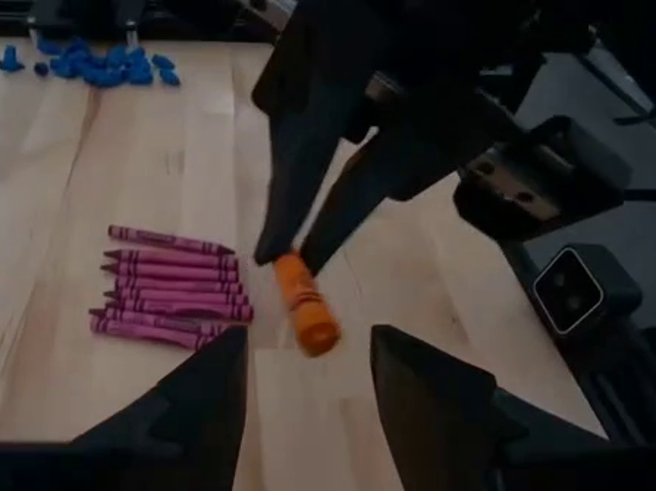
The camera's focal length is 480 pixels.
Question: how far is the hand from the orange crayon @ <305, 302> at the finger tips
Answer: Approximately 0.6 inches.

